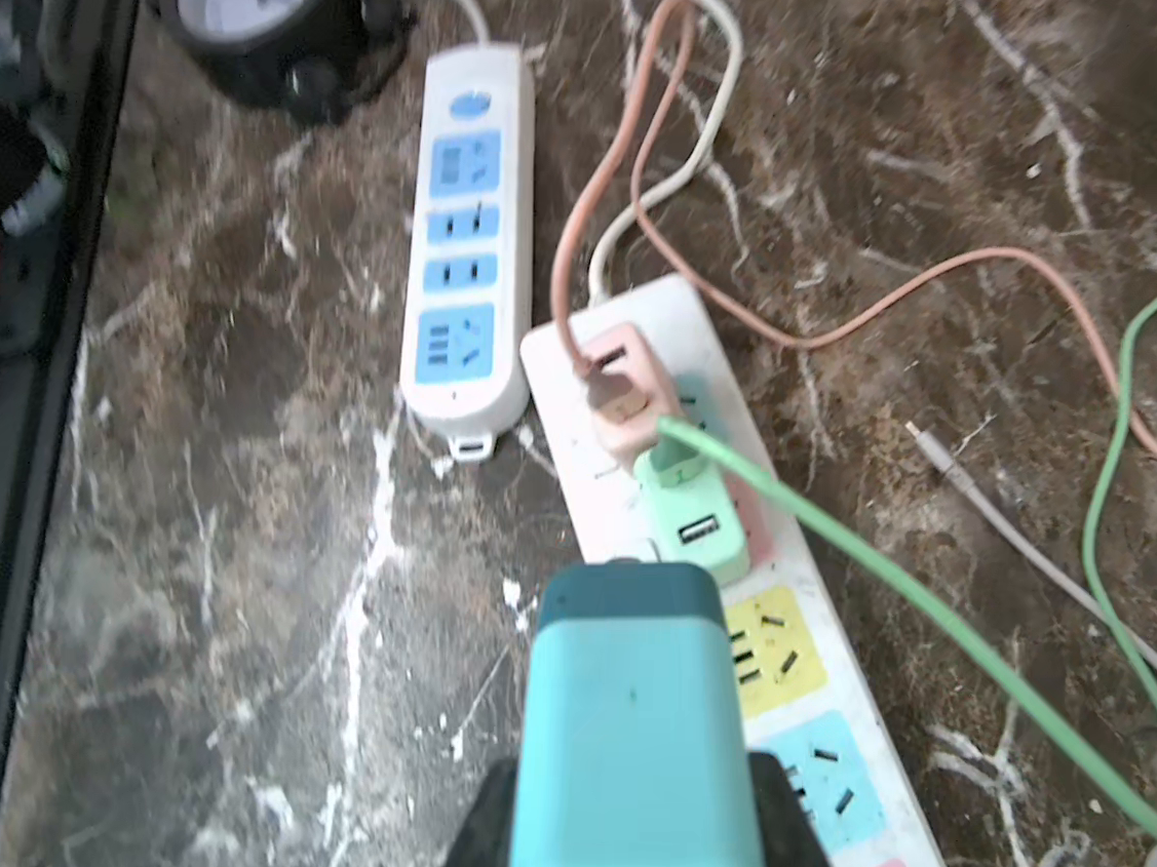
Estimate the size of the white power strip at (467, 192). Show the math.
True span ≈ 19.9 cm
Endpoints: (462, 460), (471, 45)
Apparent span = √((471 − 462)² + (460 − 45)²) = 415 px
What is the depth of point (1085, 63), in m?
0.343
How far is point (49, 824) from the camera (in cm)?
27.5
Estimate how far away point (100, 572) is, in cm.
31.0
